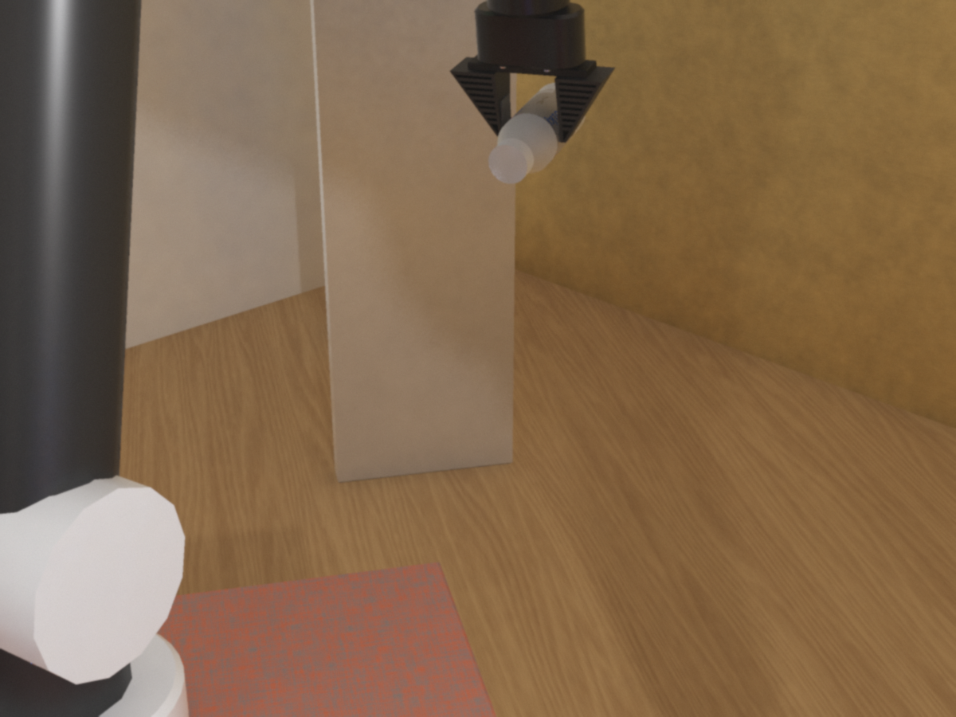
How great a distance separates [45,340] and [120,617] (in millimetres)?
143

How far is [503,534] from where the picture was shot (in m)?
2.29

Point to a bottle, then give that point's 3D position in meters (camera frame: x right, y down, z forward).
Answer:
(528, 139), at (0.037, -0.159, 0.969)

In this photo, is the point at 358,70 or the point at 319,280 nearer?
the point at 358,70

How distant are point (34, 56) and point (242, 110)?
251.4cm

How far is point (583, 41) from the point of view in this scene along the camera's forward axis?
95.5 centimetres

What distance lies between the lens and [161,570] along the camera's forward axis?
0.67 meters

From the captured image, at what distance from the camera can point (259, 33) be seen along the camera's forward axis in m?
2.99

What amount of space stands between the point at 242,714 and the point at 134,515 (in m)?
0.15

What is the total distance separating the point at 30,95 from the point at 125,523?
20.3 cm

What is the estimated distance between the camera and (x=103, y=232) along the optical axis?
605 millimetres

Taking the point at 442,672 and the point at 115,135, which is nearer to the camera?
the point at 115,135

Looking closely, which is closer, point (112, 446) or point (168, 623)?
point (112, 446)

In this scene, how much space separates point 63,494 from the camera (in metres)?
0.62

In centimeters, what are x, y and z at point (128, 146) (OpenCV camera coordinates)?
(-15.9, -9.7, 61.1)

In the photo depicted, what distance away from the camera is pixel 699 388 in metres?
2.81

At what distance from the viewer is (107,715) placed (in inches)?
26.58

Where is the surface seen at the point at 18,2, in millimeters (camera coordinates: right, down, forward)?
(-193, -150, 564)
